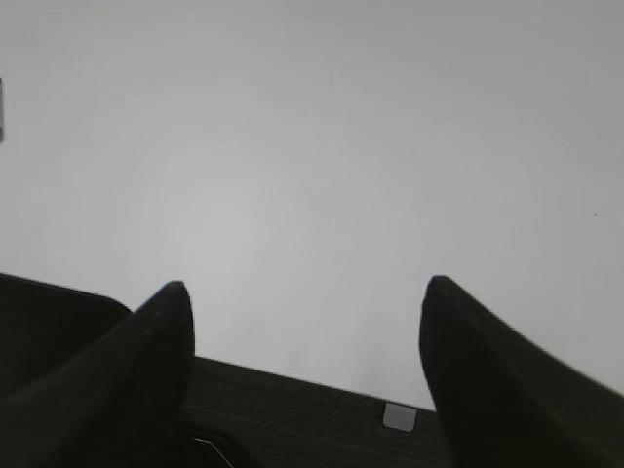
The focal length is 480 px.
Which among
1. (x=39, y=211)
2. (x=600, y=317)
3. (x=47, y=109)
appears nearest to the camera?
(x=600, y=317)

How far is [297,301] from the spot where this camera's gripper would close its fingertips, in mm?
202

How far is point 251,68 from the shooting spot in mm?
399

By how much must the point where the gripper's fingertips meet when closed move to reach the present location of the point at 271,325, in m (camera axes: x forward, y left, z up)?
(0.193, 0.027, -0.046)

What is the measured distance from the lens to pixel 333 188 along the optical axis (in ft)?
1.16

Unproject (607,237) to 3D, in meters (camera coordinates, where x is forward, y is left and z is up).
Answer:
(0.340, -0.207, -0.015)

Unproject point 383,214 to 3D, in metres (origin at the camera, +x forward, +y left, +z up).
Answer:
(0.346, -0.050, 0.002)

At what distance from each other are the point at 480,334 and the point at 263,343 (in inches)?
9.28

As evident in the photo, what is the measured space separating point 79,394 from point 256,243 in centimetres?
26.5

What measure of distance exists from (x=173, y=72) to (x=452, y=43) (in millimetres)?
237

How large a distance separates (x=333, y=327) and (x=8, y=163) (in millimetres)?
271

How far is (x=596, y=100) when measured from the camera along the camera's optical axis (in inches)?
15.21

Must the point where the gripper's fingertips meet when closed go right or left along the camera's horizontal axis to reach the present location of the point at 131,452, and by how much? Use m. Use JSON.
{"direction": "left", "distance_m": 0.030}

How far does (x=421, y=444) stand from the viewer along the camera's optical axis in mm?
899

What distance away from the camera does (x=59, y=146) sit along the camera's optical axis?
36.8 centimetres

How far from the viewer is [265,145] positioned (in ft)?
1.21

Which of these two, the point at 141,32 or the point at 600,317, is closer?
the point at 600,317

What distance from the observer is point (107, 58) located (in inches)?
15.85

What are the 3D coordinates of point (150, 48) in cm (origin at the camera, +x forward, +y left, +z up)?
(40.7, 13.8, 14.2)

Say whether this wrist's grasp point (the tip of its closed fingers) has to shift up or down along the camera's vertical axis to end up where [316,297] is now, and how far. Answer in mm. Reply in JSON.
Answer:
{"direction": "down", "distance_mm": 29}

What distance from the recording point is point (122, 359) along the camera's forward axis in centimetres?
8.2

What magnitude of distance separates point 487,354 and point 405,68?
350 mm

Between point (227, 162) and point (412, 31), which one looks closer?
point (227, 162)

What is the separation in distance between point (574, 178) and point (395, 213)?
13.8 centimetres

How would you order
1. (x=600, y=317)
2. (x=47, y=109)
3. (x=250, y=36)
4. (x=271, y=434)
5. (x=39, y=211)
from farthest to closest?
(x=271, y=434), (x=250, y=36), (x=47, y=109), (x=39, y=211), (x=600, y=317)

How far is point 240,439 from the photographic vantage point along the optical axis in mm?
896

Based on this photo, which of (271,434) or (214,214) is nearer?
(214,214)
